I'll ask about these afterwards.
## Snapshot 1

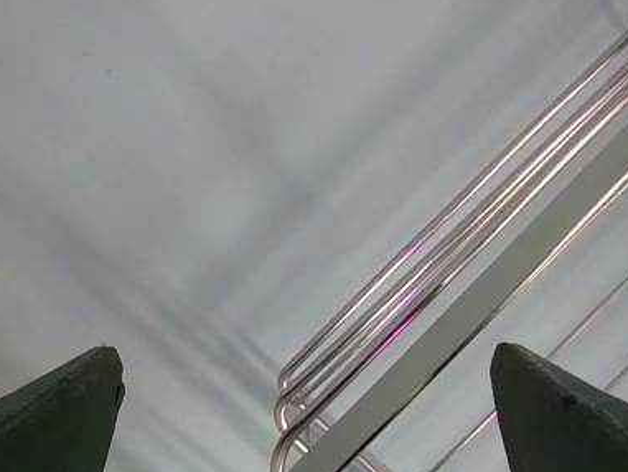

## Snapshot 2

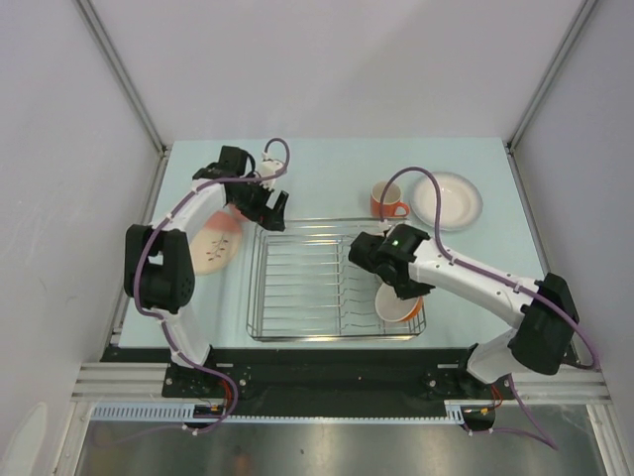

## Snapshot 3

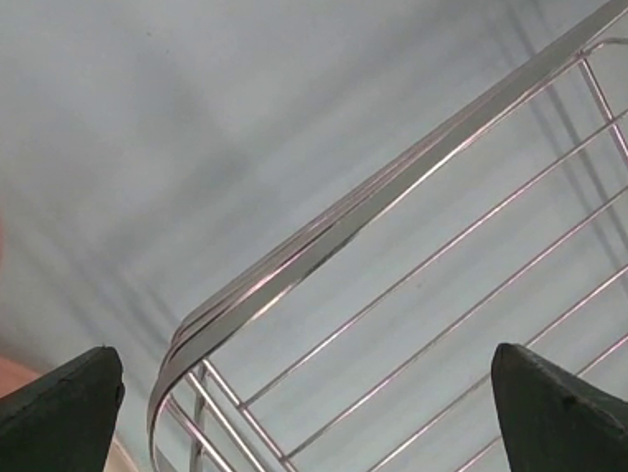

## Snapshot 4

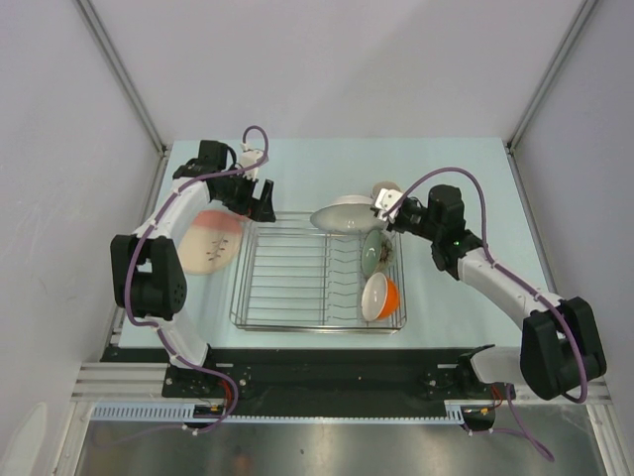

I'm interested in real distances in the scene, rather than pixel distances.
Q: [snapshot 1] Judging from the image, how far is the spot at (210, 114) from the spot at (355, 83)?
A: 5.2 cm
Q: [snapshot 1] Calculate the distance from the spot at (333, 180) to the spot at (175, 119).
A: 5.9 cm
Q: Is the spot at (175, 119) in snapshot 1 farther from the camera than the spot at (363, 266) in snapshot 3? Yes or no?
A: no
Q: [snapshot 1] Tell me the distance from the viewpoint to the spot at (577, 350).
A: 26.8 cm
